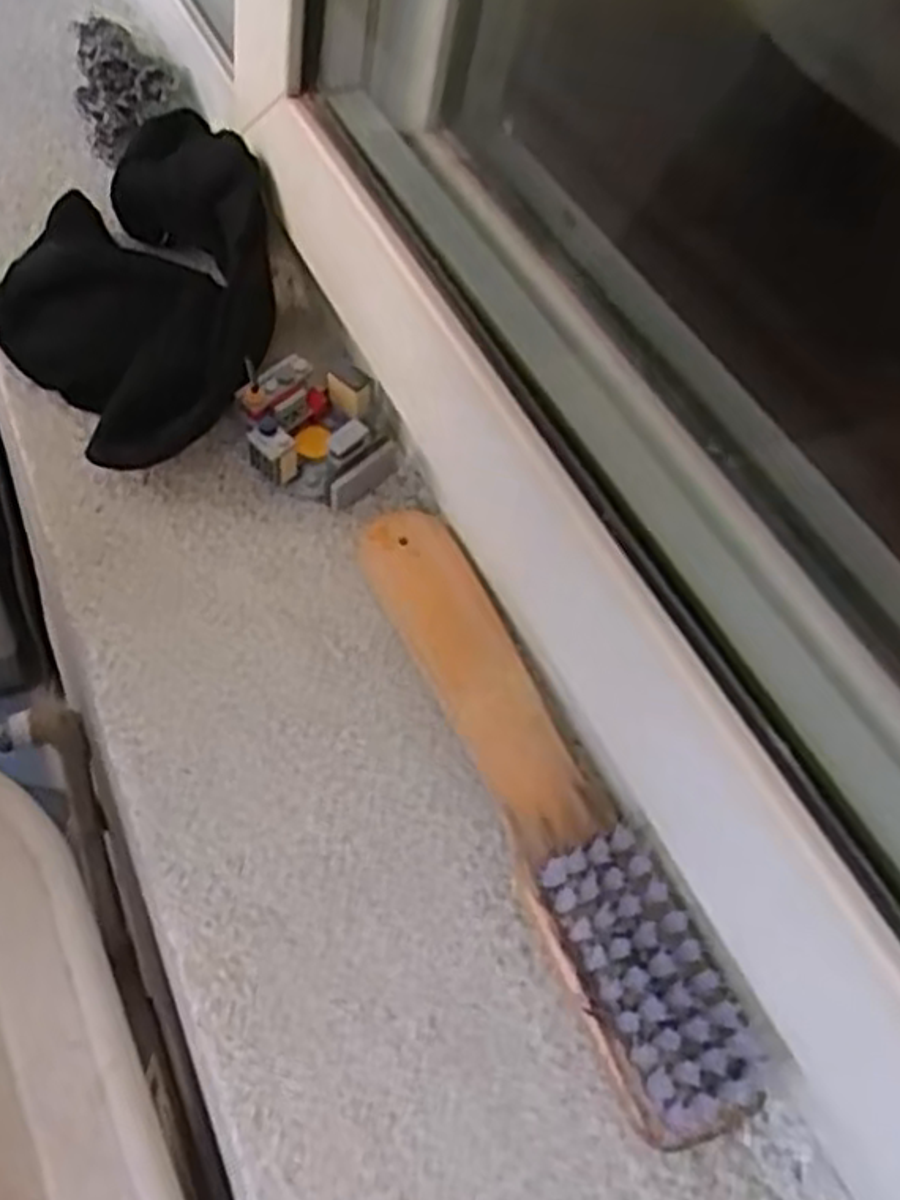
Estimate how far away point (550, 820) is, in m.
0.317
